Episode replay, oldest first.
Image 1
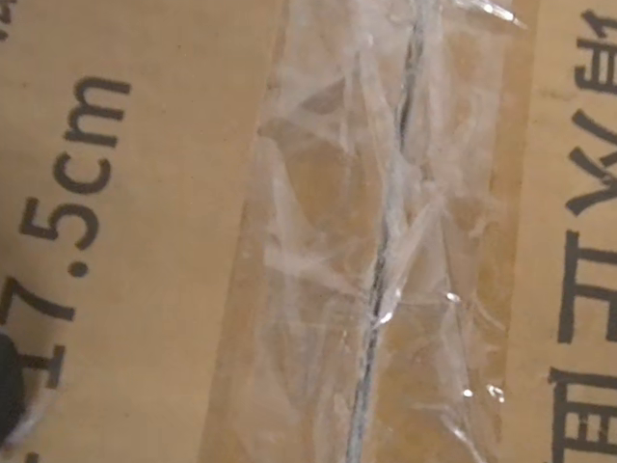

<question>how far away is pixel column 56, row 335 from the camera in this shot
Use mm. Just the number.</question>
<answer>113</answer>
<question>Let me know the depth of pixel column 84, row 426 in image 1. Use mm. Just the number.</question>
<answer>107</answer>
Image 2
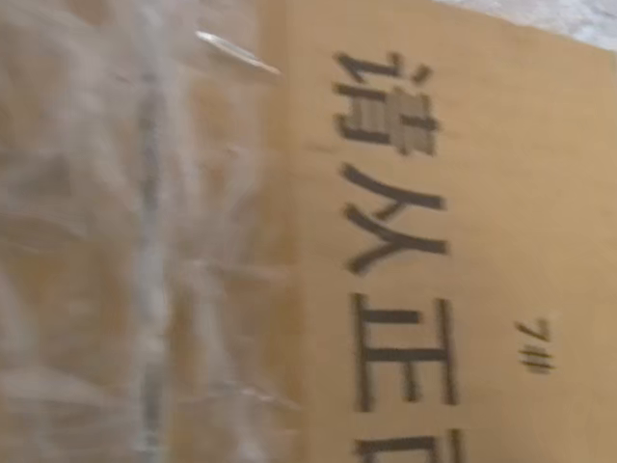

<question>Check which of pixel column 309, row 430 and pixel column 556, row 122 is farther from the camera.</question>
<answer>pixel column 556, row 122</answer>
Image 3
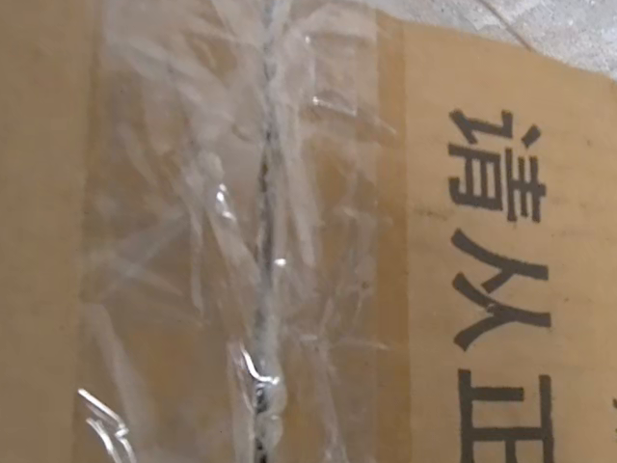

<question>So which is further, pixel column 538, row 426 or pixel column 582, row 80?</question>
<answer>pixel column 582, row 80</answer>
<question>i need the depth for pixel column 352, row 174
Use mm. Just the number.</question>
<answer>112</answer>
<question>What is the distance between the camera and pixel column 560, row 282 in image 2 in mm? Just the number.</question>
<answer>131</answer>
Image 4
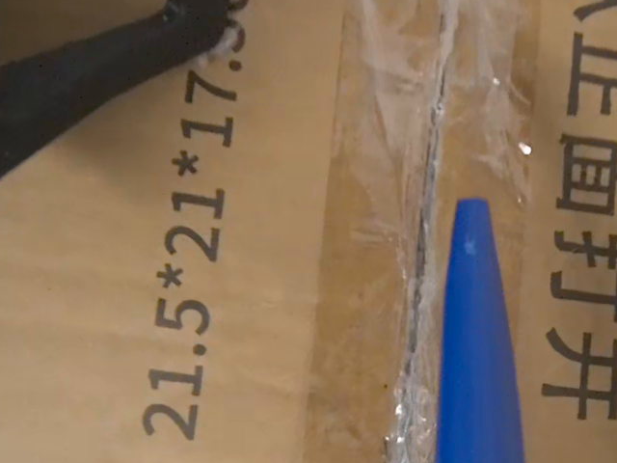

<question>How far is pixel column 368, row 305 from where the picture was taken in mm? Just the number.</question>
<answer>158</answer>
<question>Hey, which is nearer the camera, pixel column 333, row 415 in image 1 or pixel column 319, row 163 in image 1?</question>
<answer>pixel column 333, row 415 in image 1</answer>
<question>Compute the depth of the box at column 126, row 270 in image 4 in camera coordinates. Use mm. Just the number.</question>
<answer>165</answer>
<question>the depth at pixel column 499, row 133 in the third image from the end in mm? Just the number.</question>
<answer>141</answer>
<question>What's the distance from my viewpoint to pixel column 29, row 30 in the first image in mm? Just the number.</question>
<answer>141</answer>
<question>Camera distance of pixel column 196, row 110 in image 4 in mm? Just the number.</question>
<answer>171</answer>
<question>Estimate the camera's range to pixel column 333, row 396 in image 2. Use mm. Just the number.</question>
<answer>111</answer>
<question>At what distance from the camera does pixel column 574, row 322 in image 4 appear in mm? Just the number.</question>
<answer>152</answer>
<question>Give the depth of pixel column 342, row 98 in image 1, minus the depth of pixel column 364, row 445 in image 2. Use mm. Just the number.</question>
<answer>22</answer>
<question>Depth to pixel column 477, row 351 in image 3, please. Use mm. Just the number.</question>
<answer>107</answer>
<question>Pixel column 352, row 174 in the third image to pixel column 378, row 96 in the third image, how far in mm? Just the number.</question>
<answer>15</answer>
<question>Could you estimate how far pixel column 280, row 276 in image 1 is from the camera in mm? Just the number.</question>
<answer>117</answer>
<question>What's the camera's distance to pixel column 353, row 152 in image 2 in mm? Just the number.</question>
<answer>131</answer>
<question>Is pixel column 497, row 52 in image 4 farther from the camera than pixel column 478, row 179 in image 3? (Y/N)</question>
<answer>Y.</answer>
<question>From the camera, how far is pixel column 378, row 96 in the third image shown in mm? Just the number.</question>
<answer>119</answer>
